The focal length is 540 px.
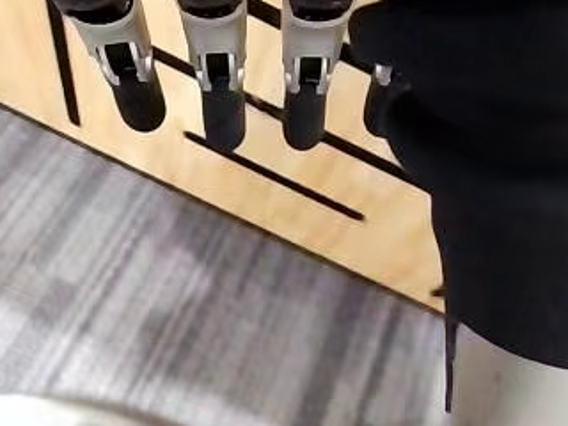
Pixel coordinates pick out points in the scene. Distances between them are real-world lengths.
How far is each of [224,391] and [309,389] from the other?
106 mm

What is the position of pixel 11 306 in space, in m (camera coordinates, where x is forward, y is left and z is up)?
(0.610, 0.315, -0.108)

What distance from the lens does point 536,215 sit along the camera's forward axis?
6.5cm

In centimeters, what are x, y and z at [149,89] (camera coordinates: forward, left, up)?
(15.0, 3.6, 3.3)

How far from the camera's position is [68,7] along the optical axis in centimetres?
11.1

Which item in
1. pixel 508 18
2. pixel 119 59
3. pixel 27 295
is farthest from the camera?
pixel 27 295

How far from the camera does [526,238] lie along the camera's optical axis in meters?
0.068

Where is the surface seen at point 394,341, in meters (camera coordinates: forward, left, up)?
(0.698, -0.147, -0.171)

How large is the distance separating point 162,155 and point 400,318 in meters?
0.375

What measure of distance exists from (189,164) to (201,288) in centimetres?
17.0

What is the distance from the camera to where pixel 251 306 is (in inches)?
26.54

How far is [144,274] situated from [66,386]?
15.8cm

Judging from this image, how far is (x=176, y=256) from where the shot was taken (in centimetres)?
68.2

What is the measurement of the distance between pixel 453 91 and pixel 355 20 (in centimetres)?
2.1

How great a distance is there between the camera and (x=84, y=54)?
50.4 cm

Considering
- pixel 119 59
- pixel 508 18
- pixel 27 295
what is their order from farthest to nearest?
pixel 27 295
pixel 119 59
pixel 508 18

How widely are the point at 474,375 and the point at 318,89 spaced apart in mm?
100

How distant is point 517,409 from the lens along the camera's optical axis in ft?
0.282

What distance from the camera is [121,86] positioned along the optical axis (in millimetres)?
146

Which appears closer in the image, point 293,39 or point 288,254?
point 293,39

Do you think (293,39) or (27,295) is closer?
(293,39)

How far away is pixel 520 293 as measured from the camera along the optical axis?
0.243 ft
